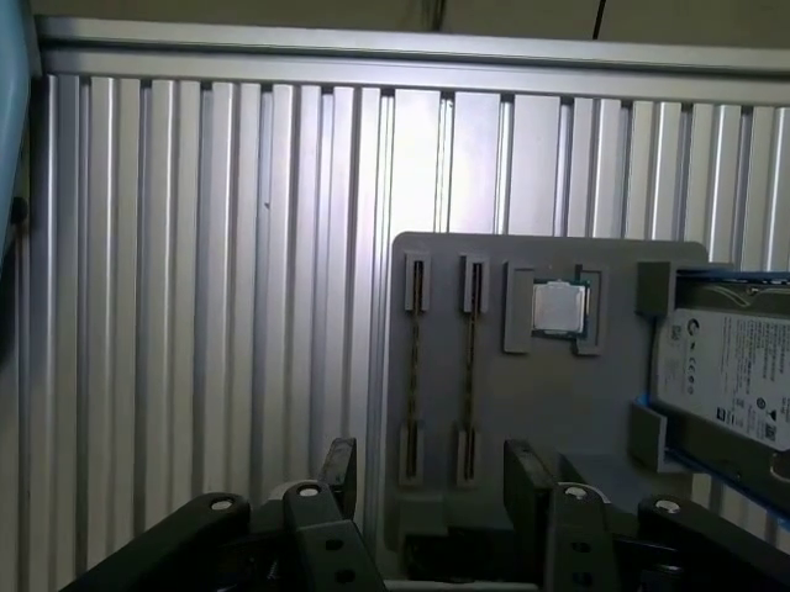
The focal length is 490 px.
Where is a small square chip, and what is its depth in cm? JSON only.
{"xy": [558, 301], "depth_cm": 30.9}
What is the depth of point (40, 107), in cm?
31.7
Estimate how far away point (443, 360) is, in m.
0.318
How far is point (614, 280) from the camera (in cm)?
31.6
